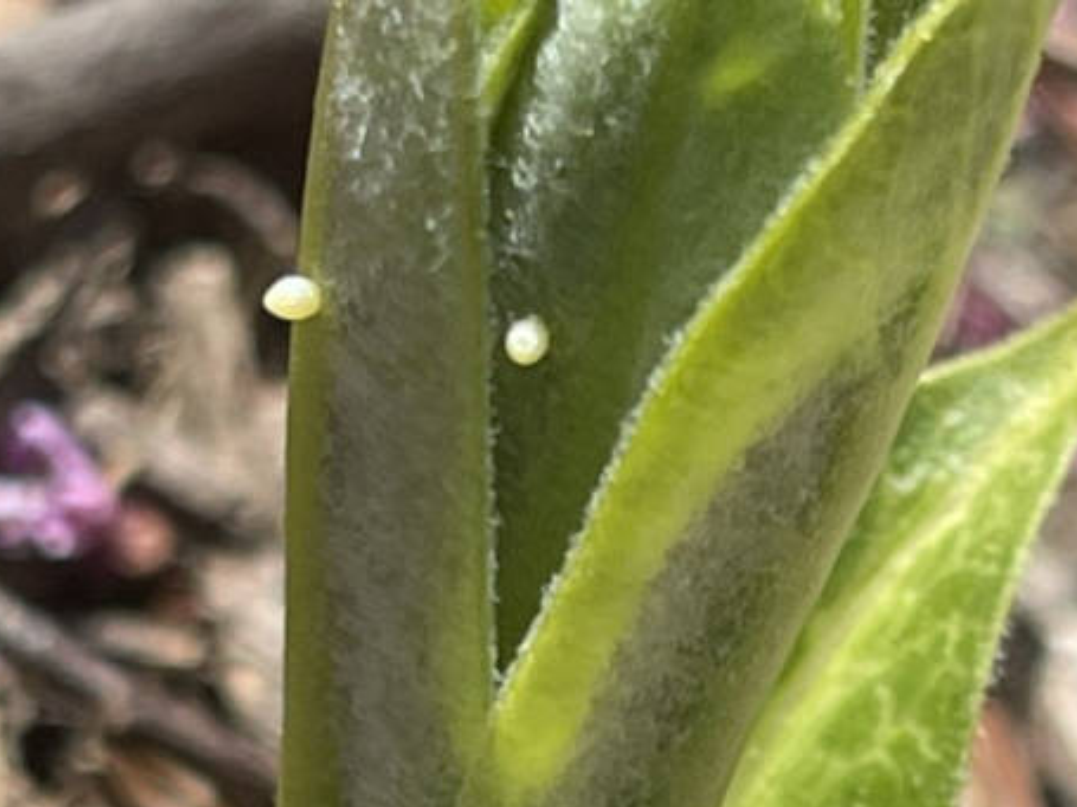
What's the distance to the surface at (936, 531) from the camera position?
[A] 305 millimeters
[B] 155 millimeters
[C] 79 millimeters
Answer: B
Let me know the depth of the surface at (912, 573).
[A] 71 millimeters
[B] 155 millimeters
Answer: B
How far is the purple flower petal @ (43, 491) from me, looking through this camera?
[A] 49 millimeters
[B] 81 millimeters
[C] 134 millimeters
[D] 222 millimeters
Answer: D
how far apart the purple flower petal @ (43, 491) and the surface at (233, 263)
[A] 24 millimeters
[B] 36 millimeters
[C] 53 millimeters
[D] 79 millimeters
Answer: B
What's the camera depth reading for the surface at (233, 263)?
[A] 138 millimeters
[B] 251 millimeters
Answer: B
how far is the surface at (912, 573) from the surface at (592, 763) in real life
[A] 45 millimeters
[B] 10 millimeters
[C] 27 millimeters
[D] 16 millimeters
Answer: C
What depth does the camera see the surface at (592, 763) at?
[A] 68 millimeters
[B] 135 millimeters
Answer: B
